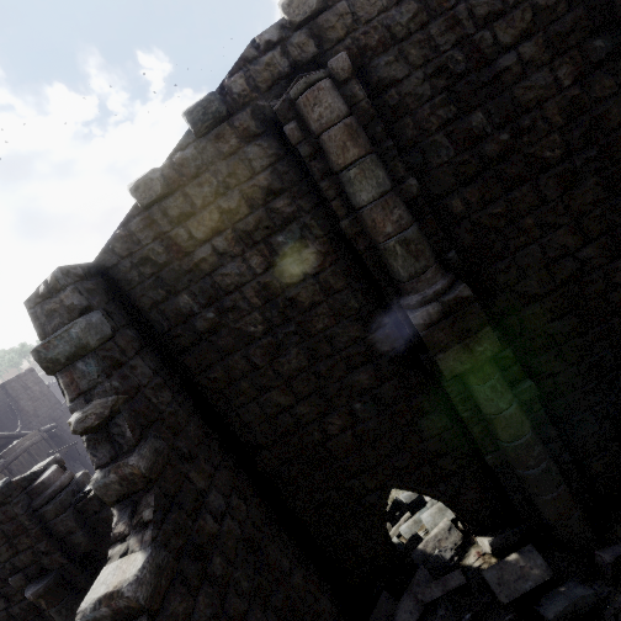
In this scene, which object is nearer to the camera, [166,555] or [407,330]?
[166,555]

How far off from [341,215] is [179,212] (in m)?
2.72

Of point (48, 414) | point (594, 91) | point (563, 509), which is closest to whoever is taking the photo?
point (594, 91)

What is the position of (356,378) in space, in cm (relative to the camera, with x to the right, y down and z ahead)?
(87, 122, 725)

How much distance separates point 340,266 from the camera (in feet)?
22.0

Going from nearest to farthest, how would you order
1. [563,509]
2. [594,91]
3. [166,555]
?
[166,555] → [594,91] → [563,509]

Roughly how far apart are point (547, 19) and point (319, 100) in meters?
3.66

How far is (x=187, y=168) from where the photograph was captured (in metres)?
6.45

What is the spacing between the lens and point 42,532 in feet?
27.3

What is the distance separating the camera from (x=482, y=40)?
556 cm

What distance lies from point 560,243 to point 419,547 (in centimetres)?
662

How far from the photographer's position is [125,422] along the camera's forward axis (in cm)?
582

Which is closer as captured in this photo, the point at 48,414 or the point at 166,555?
the point at 166,555

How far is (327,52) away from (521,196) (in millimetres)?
3834

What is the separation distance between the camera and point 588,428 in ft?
23.4

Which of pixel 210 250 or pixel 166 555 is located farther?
pixel 210 250

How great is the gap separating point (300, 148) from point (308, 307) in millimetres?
2625

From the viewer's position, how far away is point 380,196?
5727 millimetres

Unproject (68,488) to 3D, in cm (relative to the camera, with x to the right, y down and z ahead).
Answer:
(-488, 357, 863)

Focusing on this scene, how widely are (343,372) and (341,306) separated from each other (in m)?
1.26

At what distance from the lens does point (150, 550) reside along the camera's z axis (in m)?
5.09

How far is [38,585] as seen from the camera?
829 cm

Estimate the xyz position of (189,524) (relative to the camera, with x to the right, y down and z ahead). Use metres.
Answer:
(-1.68, 2.97, 5.86)
